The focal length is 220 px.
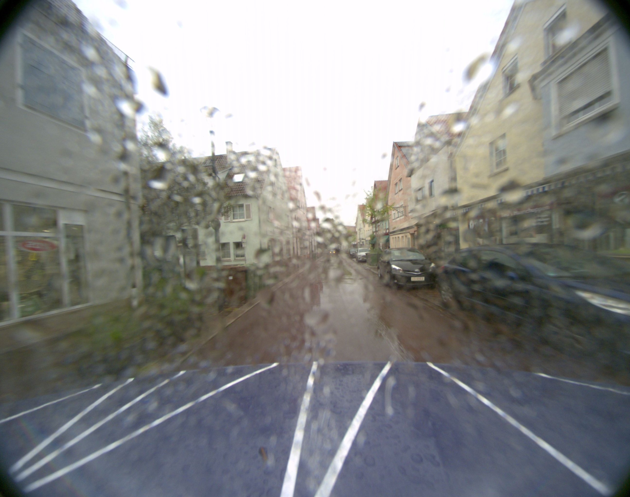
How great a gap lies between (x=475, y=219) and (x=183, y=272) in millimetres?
14307

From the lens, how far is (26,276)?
4.34 meters

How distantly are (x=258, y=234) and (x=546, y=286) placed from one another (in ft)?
54.6

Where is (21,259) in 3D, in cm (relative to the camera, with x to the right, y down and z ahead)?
(-541, 15, 405)

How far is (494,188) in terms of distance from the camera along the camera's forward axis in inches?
394

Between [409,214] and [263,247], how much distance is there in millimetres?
15060

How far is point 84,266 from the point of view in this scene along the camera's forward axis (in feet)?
20.0

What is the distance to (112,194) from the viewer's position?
5.52m

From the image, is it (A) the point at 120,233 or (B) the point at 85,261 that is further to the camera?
(A) the point at 120,233

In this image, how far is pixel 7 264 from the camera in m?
3.88

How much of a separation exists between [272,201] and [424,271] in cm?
1554

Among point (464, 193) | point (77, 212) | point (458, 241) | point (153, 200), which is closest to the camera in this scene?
point (77, 212)

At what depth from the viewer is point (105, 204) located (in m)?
5.37

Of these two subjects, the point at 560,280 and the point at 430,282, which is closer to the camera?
the point at 560,280

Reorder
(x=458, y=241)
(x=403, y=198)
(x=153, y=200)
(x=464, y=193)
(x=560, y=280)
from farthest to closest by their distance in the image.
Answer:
1. (x=403, y=198)
2. (x=458, y=241)
3. (x=464, y=193)
4. (x=153, y=200)
5. (x=560, y=280)

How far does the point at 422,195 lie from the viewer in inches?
764

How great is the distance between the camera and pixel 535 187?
24.4 feet

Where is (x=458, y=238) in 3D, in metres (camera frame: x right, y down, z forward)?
(8.78, -0.74, 13.65)

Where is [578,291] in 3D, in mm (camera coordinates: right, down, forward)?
(3516, 544, 2962)

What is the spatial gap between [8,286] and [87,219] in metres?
1.76

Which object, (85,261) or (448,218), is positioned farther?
(448,218)

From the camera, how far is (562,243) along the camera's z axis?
7304 millimetres

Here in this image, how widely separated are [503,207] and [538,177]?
1638mm
